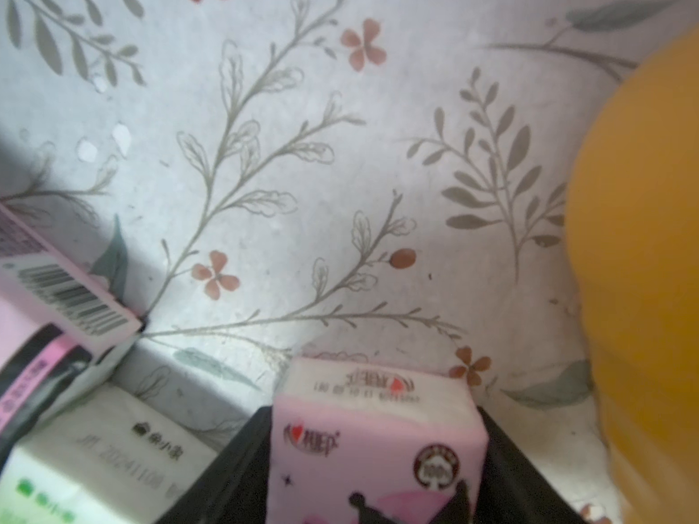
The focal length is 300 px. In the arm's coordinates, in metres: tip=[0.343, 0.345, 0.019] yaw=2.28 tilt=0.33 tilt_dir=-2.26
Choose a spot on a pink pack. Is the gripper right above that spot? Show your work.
Pink pack: at (380, 439)
Spot straight below the gripper: (370, 426)
Offset right in the image ≈ 0.003 m
Offset up in the image ≈ 0.013 m (measured in the arm's xy plane; from this camera angle, the point appears below the landing spot)
Image right, in the arm's axes = (cos(yaw), sin(yaw)) = (cos(2.28), sin(2.28)) = (-0.651, 0.759)
Image up, in the arm's axes = (-sin(yaw), cos(yaw)) = (-0.759, -0.651)
Move = offset right × image right + offset up × image up = 0.003 × (-0.651, 0.759) + 0.013 × (-0.759, -0.651) = (-0.012, -0.006) m
Target = tip + move = (0.343, 0.345) + (-0.012, -0.006) = (0.331, 0.339) m
Distance to move = √((-0.012)² + (-0.006)²) = 0.013 m
Lined up (within 0.02 m)? 0.013 < 0.02, so yes
